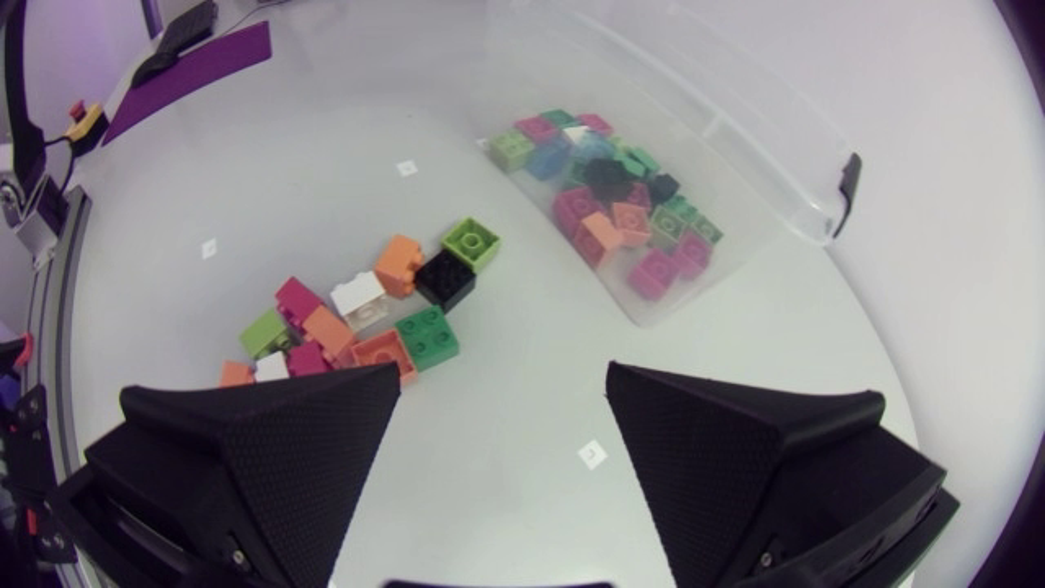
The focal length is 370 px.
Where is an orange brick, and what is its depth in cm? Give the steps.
Pixel: (400, 260)
Endpoints: (387, 291), (413, 240)
Size in the image = √((413 - 387)² + (291 - 240)²) = 57 px
Actual size ≈ 3.9 cm
Depth = focal length · actual size / size in the image = 370 · 3.9 / 57 = 25.3 cm
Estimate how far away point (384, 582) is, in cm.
15.6
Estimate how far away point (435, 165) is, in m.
0.331
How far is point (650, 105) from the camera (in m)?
0.157
